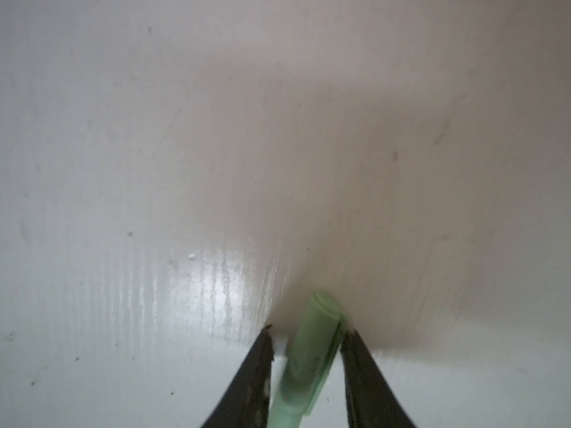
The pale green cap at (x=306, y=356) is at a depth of 0.092 meters.
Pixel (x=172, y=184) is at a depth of 0.085 meters.
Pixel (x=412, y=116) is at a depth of 0.074 meters.
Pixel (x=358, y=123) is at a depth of 0.076 meters.
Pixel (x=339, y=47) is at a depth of 0.071 meters.
